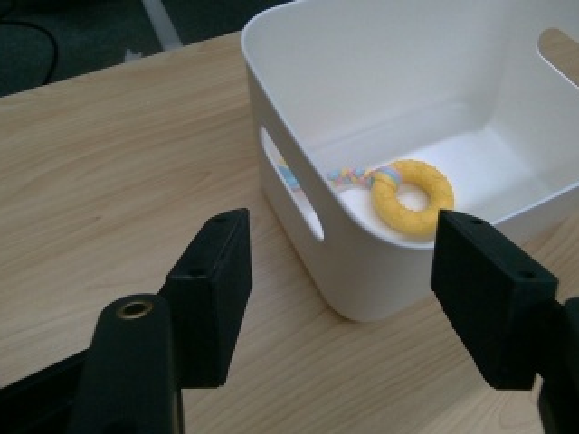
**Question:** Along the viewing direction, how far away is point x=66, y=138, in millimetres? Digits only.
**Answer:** 377

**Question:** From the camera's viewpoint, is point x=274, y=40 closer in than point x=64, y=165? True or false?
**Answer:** true

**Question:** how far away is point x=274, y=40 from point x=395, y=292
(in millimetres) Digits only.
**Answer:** 174

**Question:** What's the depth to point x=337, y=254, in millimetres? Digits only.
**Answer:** 214

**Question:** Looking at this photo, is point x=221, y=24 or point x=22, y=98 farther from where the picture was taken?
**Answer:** point x=221, y=24

